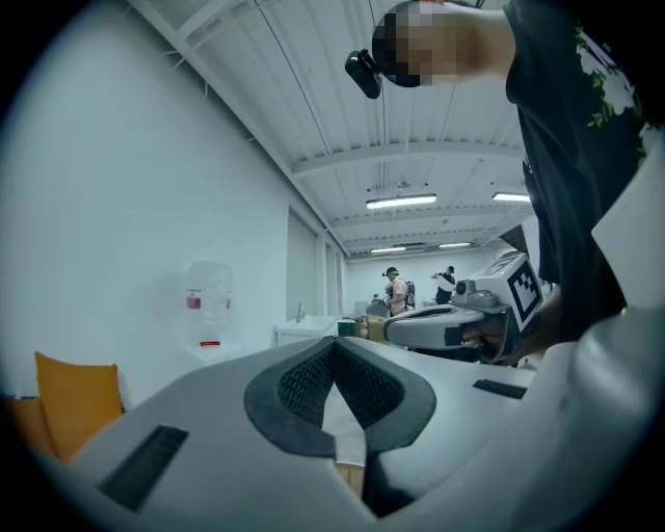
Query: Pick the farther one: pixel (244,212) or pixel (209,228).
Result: Pixel (244,212)
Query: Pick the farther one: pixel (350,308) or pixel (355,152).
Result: Pixel (350,308)
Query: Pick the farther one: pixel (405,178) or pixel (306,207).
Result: Pixel (306,207)
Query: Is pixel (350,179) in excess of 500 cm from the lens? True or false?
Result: False
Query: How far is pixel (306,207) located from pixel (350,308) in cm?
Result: About 340 cm
